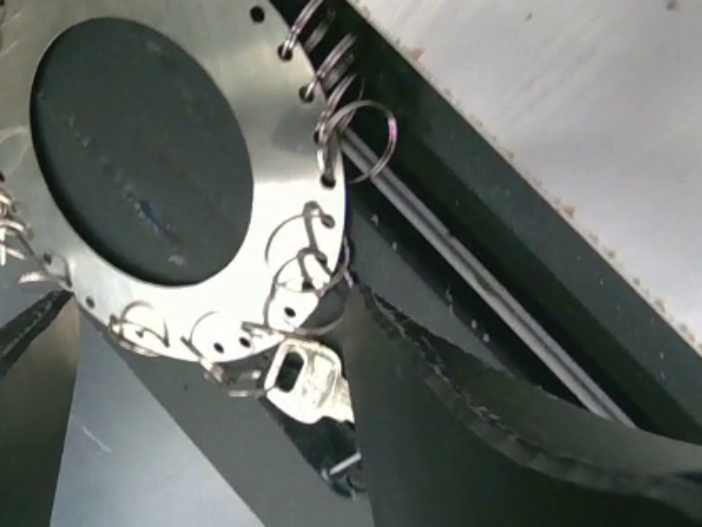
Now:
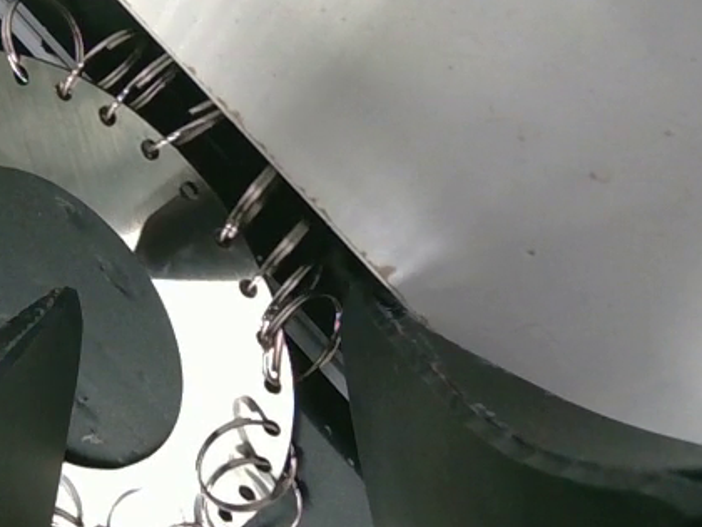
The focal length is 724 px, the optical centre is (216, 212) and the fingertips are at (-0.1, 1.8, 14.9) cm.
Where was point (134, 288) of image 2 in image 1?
[213, 116]
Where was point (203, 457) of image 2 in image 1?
[271, 252]
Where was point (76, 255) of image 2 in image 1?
[164, 93]
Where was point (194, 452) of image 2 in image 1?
[264, 249]
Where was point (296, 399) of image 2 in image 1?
[347, 195]
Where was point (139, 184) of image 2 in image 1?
[216, 16]
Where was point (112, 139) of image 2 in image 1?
out of view
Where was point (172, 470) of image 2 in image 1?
[245, 278]
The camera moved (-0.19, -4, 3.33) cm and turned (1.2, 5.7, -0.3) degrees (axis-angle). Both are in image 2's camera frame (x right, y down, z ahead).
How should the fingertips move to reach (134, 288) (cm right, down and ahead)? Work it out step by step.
Same point in image 1: (213, 116)
Lens distortion: small
With the camera's turn undone = (213, 116) rotated by (-1.2, -5.7, 0.3) degrees = (141, 131)
Shift in y = 131 − 288 = -157 px
Pixels from centre = 131 − 212 = -81 px
Depth = (focal length × move down − pixels from centre × move ahead) ÷ shift = (724 × (-4) − (-81) × 3.33) ÷ (-157) = (-2896 − (-269.73)) ÷ (-157) = -2626.27 ÷ (-157) = 16.7 cm
Right of the camera = (x − centre x) × depth ÷ focal length = (134 − 216) × 16.7 ÷ 724 = -1.9 cm
Down from the camera = (y − centre y) × depth ÷ focal length = (288 − 212) × 16.7 ÷ 724 = 1.8 cm
Offset = (right, down, depth) − fingertips = (-1.9, 1.8, 16.7) − (-0.1, 1.8, 14.9) = (-1.8, 0.0, 1.8) cm
Would the fingertips close on that exact spot? maybe
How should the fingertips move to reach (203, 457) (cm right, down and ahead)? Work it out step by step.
Same point in image 1: (271, 252)
Lens distortion: small
With the camera's turn undone = (271, 252) rotated by (-1.2, -5.7, 0.3) degrees = (199, 267)
Shift in y = 267 − 457 = -190 px
Pixels from centre = 267 − 212 = 55 px
Depth = (focal length × move down − pixels from centre × move ahead) ÷ shift = (724 × (-4) − 55 × 3.33) ÷ (-190) = (-2896 − 183.15) ÷ (-190) = -3079.15 ÷ (-190) = 16.2 cm
Right of the camera = (x − centre x) × depth ÷ focal length = (203 − 216) × 16.2 ÷ 724 = -0.3 cm
Down from the camera = (y − centre y) × depth ÷ focal length = (457 − 212) × 16.2 ÷ 724 = 5.5 cm
Offset = (right, down, depth) − fingertips = (-0.3, 5.5, 16.2) − (-0.1, 1.8, 14.9) = (-0.2, 3.7, 1.3) cm
Would the fingertips close on that exact spot? no
